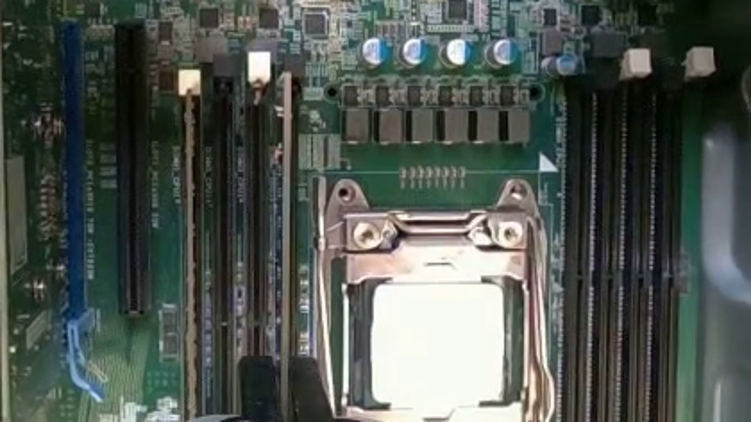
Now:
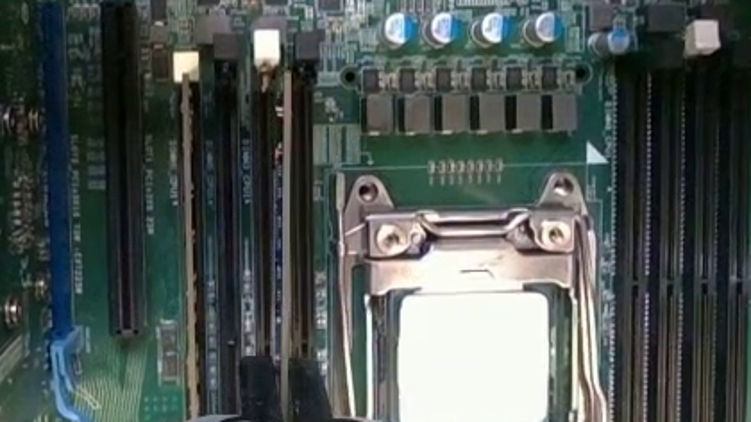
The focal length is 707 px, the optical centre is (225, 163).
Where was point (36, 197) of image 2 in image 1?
[58, 193]
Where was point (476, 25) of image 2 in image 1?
[443, 49]
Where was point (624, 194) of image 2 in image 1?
[572, 198]
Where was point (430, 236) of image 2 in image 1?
[400, 233]
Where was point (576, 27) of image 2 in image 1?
[531, 52]
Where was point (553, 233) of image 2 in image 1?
[508, 232]
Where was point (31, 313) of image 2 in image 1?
[53, 293]
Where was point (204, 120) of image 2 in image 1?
[204, 129]
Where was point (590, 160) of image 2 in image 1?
[543, 168]
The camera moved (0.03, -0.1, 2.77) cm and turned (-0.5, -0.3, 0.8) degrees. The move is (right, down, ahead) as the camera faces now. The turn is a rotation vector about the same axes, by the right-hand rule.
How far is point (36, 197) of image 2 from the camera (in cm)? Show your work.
Match in image 1: (58, 193)
Lens distortion: small
With the camera's turn undone = (58, 193) rotated by (0.5, 0.3, -0.8) degrees = (62, 189)
Shift in x = 62 - 36 = 26 px
Pixels from centre = 62 - 225 = -163 px
Depth = (focal length * move right - pixels from centre * move ahead) / shift = (707 * 0.03 - (-163) * 2.77) / 26 = (21.21 - (-451.51)) / 26 = 472.72 / 26 = 18.2 cm
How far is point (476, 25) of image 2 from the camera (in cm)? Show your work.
Match in image 1: (443, 49)
Lens distortion: small
With the camera's turn undone = (443, 49) rotated by (0.5, 0.3, -0.8) degrees = (446, 39)
Shift in x = 446 - 476 = -30 px
Pixels from centre = 446 - 225 = 221 px
Depth = (focal length * move right - pixels from centre * move ahead) / shift = (707 * 0.03 - 221 * 2.77) / (-30) = (21.21 - 612.17) / (-30) = -590.96 / (-30) = 19.7 cm
